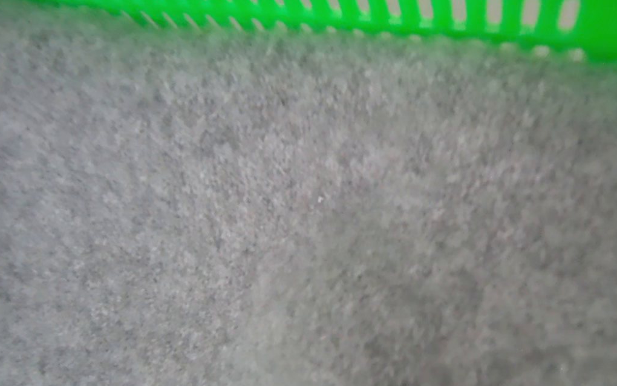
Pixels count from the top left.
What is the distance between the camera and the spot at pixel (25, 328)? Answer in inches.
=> About 6 in.
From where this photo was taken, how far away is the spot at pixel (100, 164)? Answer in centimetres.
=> It's about 13 cm away.
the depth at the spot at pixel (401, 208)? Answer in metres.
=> Estimated at 0.09 m.
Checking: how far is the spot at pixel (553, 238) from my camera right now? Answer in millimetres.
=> I'd say 77 mm.
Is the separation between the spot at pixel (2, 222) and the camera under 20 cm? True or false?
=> true
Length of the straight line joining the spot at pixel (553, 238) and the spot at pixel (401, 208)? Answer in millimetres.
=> I'd say 32 mm.
